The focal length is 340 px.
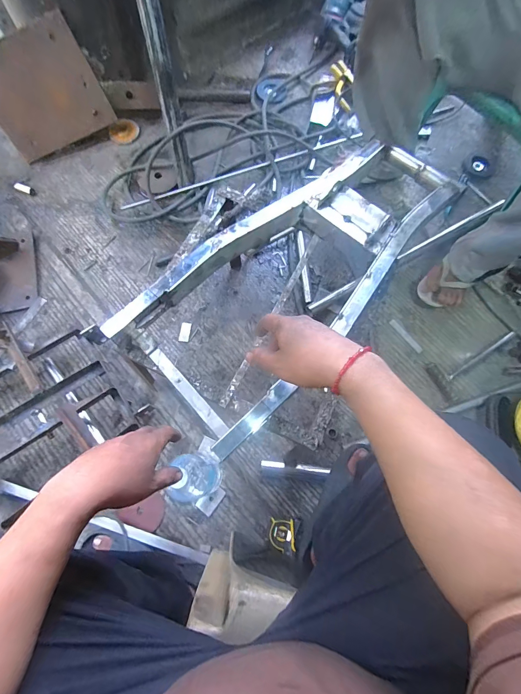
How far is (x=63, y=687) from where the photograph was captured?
1.027 feet

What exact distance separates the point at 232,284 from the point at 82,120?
684 mm

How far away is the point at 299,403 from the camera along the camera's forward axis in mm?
810

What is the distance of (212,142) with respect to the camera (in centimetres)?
103.9

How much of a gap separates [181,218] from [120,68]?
514mm

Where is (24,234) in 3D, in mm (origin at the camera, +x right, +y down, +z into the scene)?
(-667, -317, 952)

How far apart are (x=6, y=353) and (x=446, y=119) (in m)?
1.449

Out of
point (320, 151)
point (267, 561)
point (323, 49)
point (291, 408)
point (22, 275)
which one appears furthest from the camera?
point (323, 49)

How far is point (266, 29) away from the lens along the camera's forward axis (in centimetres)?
115.7

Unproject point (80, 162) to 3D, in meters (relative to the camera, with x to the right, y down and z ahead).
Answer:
(-0.559, -0.573, 1.046)

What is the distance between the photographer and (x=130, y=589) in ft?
1.635

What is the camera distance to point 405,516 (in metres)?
0.288

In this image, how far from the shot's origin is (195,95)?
3.618ft

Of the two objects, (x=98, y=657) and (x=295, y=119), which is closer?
(x=98, y=657)

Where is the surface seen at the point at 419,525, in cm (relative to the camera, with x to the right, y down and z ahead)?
(13.1, 14.8, 27.8)

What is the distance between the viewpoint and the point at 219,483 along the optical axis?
75.7 cm

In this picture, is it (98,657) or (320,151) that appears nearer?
(98,657)

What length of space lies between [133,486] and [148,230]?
803 millimetres

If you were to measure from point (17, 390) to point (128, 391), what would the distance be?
0.277 meters

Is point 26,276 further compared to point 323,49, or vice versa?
point 323,49

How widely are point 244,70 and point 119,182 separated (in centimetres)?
59.4

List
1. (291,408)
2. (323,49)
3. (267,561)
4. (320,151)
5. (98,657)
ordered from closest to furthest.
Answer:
(98,657) < (267,561) < (291,408) < (320,151) < (323,49)

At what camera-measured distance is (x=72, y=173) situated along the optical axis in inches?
40.92
